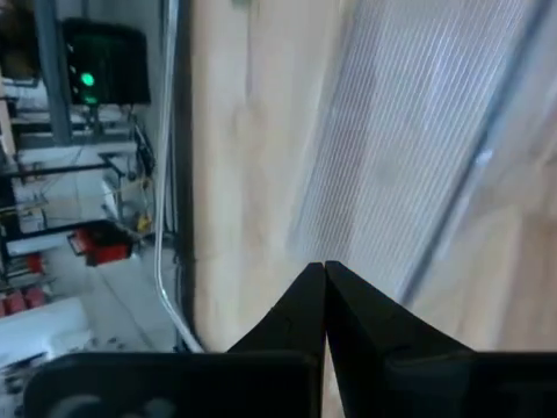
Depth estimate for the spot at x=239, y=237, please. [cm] The spot at x=239, y=237 sits about 35.4cm away.
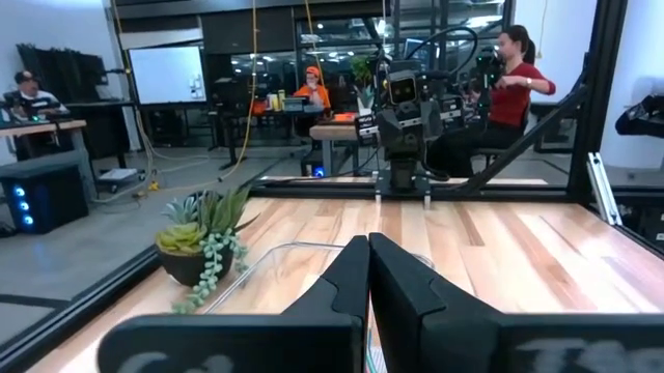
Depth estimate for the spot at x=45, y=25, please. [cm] The spot at x=45, y=25 sits about 353.6cm away.
